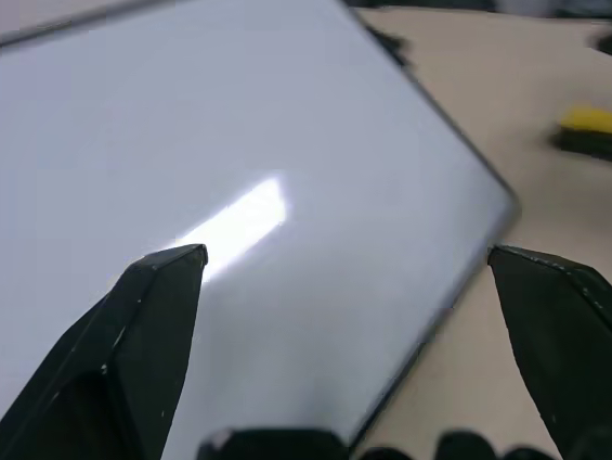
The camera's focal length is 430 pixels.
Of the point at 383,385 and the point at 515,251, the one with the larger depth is the point at 383,385.
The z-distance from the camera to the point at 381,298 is 0.183 m.
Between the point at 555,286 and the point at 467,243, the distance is 0.148 m.
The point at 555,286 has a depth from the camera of 0.076 m.
